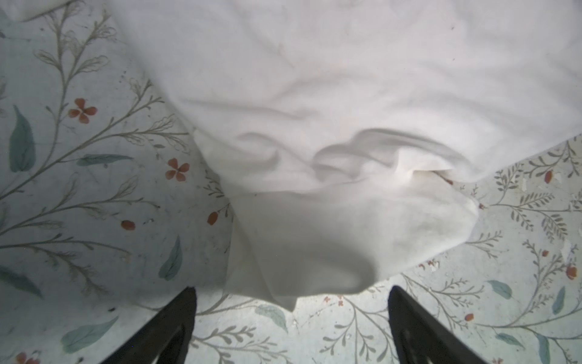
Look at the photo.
In tool terms, how much left/right and up/down until the tool tip points at the cloth at [334, 100]? A rough figure will do.
Answer: Right 1 inch; up 3 inches.
Along the gripper's forward direction, how far do the fingertips have left to the cloth at [334, 100]? A rough figure will do.
Answer: 4 inches.
